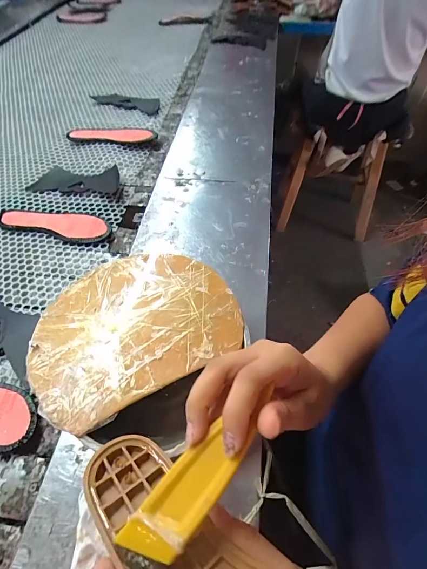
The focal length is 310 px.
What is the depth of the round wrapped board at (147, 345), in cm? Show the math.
Endpoints: (30, 389), (222, 279)
Actual size ≈ 27.0 cm
Apparent size = sqrt((222 - 30)^2 + (389 - 279)^2) = 221 px
Depth = focal length * actual size / apparent size = 310 * 27.0 / 221 = 37.9 cm
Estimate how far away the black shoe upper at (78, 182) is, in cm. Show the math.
Endpoints: (26, 187), (119, 187)
Actual size ≈ 21.0 cm
Apparent size = 119 - 26 = 93 px
Depth = focal length * actual size / apparent size = 310 * 21.0 / 93 = 70.0 cm
